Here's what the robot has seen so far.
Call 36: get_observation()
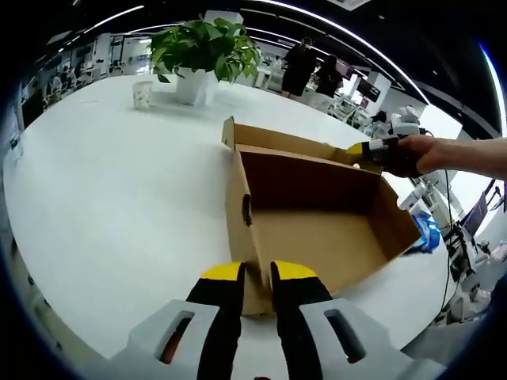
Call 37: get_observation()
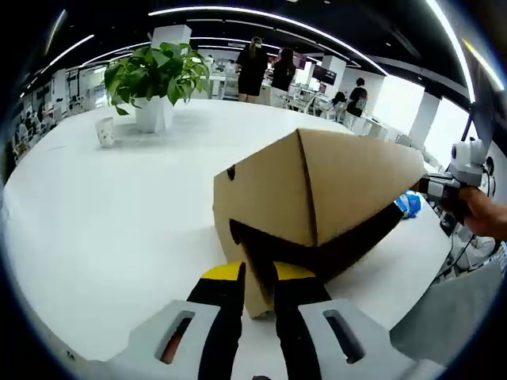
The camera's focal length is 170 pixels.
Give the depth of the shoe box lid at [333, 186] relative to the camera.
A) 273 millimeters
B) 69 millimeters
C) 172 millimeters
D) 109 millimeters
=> B)
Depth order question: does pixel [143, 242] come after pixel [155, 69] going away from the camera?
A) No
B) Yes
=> A)
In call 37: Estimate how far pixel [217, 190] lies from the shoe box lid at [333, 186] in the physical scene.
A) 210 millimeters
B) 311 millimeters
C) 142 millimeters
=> C)
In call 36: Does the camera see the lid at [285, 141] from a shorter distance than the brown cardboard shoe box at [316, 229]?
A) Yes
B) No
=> B)
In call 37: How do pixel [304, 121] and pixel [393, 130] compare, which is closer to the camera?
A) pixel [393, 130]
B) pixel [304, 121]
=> B)
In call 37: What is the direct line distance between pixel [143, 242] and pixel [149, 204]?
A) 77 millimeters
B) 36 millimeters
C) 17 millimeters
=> A)
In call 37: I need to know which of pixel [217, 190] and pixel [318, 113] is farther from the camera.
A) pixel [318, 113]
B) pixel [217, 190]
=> A)
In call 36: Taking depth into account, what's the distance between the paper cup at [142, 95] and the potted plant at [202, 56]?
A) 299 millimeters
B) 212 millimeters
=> B)
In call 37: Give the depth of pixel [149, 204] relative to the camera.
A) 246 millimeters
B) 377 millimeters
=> A)
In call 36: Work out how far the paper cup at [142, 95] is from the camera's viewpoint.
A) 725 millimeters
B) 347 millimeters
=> B)
